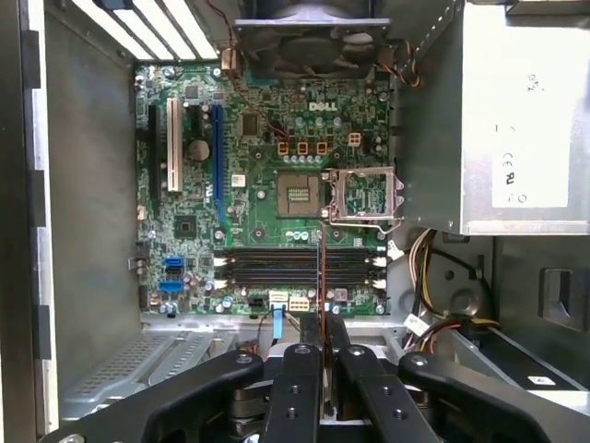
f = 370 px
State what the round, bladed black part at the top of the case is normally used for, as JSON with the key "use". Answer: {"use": "moving air to cool the computer"}
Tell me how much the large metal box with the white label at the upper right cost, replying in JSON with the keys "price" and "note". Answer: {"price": null, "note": "The price can't be told from the photo."}
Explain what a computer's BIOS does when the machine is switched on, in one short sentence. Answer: It checks and starts up the hardware, then begins loading the operating system.
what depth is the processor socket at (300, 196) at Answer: around 13.8 inches
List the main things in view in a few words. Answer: Motherboard, fan, power supply, cables, memory slots, black gripper
